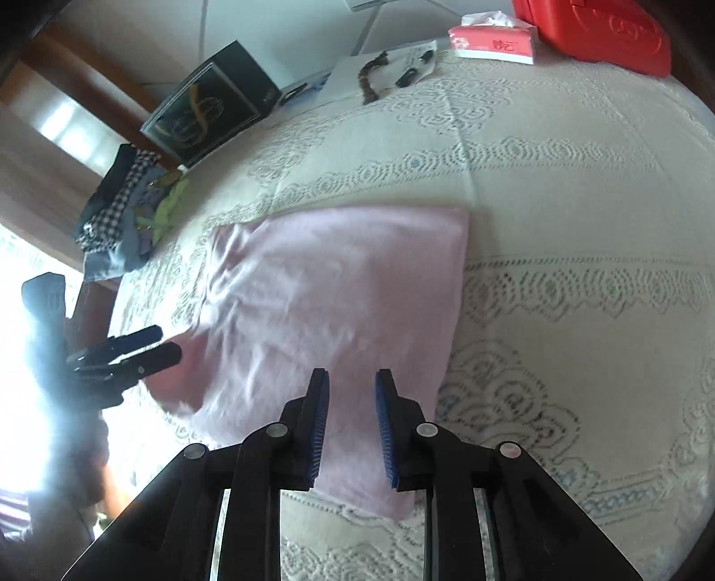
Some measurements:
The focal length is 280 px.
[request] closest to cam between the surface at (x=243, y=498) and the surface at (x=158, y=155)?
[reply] surface at (x=243, y=498)
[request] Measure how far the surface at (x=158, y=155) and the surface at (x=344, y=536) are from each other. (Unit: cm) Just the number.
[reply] 70.4
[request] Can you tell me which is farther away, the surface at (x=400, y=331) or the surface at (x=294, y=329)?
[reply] surface at (x=294, y=329)
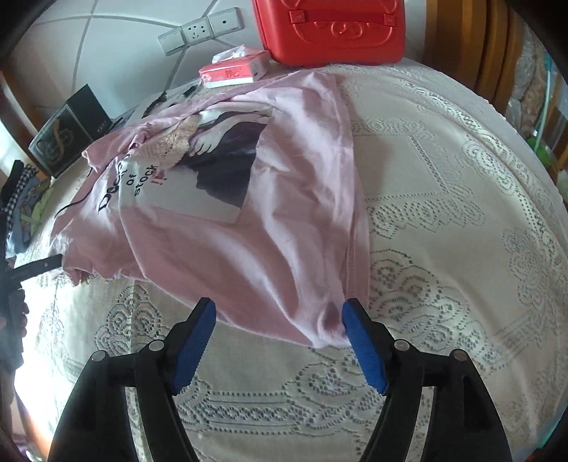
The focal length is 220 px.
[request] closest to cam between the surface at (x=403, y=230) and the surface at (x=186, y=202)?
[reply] surface at (x=403, y=230)
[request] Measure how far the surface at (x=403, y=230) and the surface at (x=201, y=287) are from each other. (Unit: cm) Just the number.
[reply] 16.6
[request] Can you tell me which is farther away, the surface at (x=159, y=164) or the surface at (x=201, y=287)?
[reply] surface at (x=159, y=164)
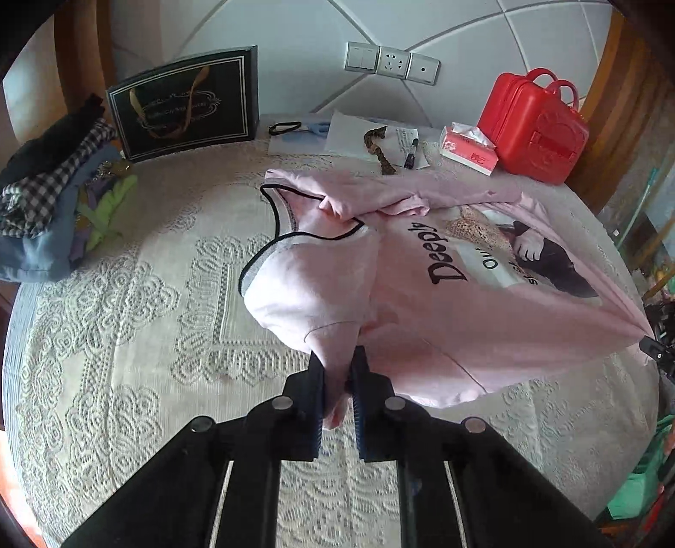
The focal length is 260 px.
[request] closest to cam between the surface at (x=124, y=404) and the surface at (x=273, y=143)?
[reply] surface at (x=124, y=404)
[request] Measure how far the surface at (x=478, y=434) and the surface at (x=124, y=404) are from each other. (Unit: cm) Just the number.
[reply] 27.8
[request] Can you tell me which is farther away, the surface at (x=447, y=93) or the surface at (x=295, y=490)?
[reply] surface at (x=447, y=93)
